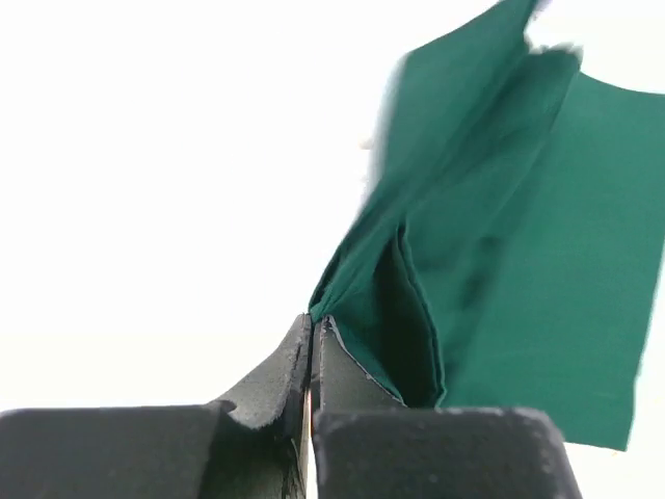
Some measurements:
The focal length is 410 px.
Let me check the distance from the spot at (578, 173) to the spot at (575, 98). In cm, please. Digits only.
Answer:
6.6
Range to the spot at (575, 98), in cm? Digits only.
Answer:
34.7
Guess how far the spot at (578, 173) is from the lens. In cm, please. Digits only.
Answer:
34.2
Find the real distance, not the image one, between the spot at (227, 334) and the spot at (586, 86). In cm, please. Digits only.
Answer:
37.5
What is the distance between the camera and the spot at (193, 339), in cm? Digits only.
Answer:
33.5
How far does the camera sit from the spot at (52, 228), in cm? Digits only.
Answer:
32.8
For this image, determine the depth of the spot at (418, 239). In cm, please. Digits only.
Answer:
30.4
Range to the spot at (586, 86), in cm? Digits only.
Answer:
35.0
